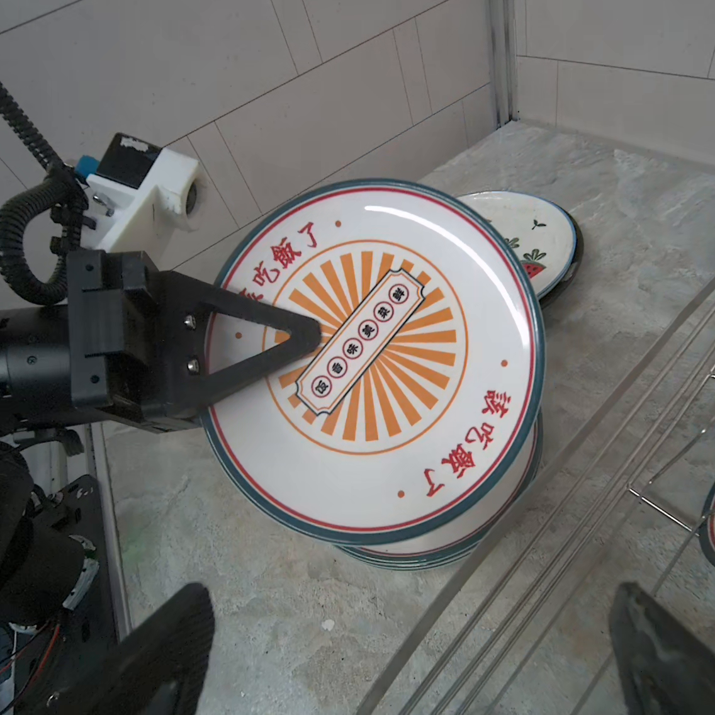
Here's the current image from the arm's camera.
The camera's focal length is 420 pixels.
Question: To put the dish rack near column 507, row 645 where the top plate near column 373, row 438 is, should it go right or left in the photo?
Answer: Left

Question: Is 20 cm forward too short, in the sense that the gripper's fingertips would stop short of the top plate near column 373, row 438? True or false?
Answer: False

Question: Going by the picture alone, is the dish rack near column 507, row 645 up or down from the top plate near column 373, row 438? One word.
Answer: Down

